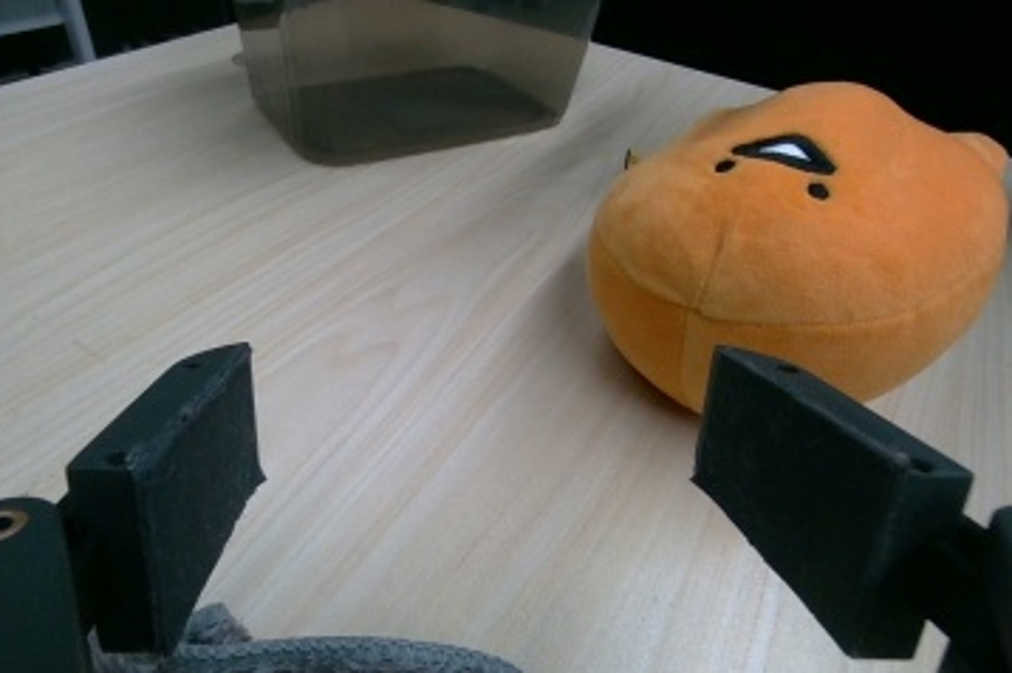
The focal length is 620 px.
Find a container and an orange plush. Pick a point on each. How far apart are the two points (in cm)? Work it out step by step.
Container: at (388, 77), depth ~ 33.7 cm
Orange plush: at (801, 233), depth ~ 16.9 cm
Difference in the image plane ~ 16.9 cm
Depth difference = 33.7 - 16.9 = 16.8 cm
Distance = sqrt(difference in the image plane**2 + depth difference**2) = sqrt(16.9**2 + 16.8**2) = 23.8 cm
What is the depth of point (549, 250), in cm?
31.2
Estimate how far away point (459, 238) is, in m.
0.314
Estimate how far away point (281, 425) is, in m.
0.219
